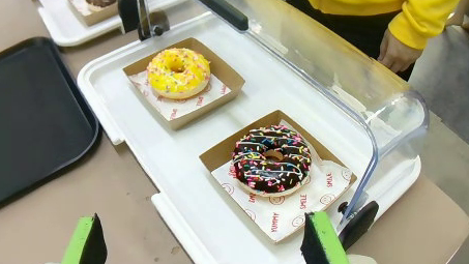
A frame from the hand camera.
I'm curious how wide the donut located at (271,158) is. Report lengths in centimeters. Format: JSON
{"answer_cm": 9.1}
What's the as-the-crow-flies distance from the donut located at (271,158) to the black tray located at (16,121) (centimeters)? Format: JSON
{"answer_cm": 41.2}
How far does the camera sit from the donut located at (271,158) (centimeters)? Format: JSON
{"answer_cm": 45.1}
